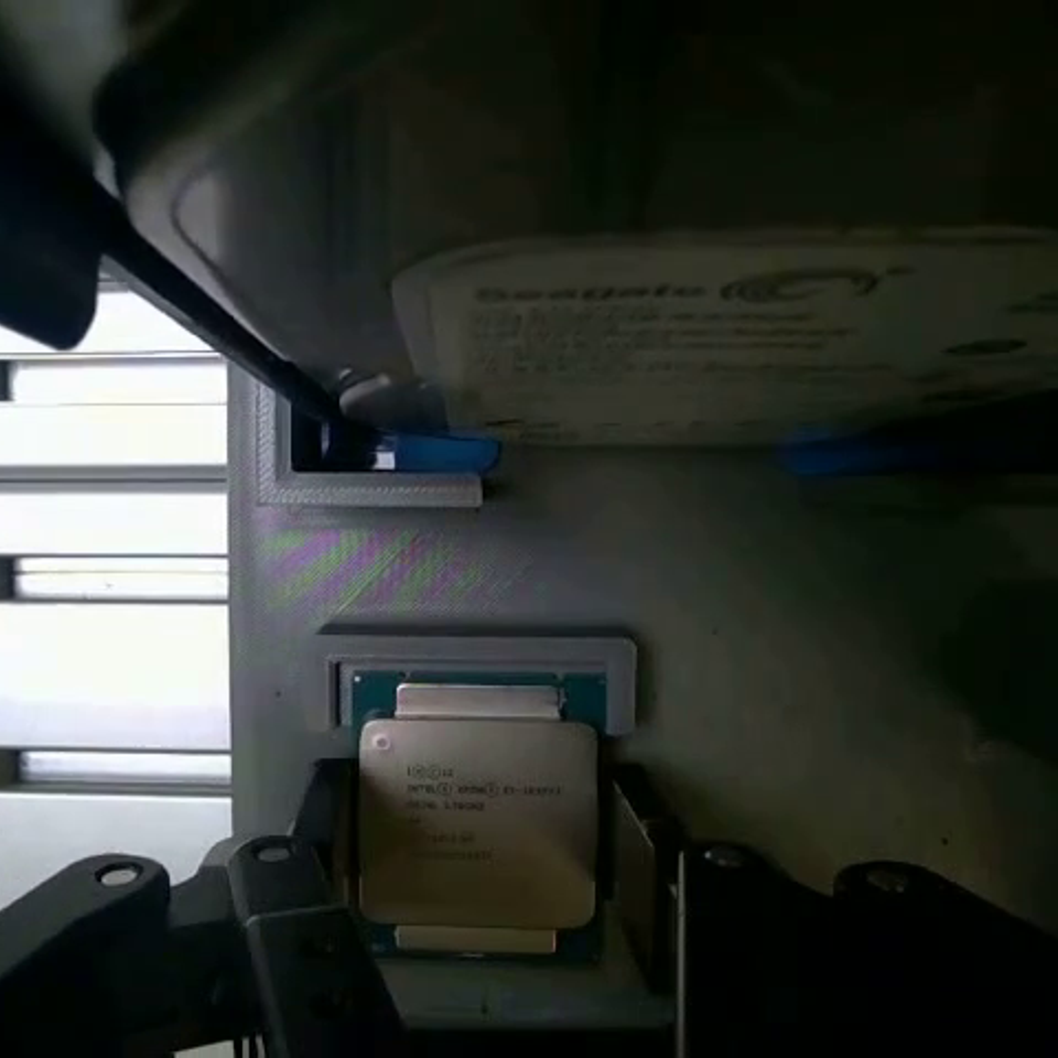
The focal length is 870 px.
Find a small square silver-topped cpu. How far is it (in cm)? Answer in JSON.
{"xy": [477, 832], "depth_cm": 14.7}
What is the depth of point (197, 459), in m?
0.169
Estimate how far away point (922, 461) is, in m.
0.135
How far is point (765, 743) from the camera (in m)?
0.159
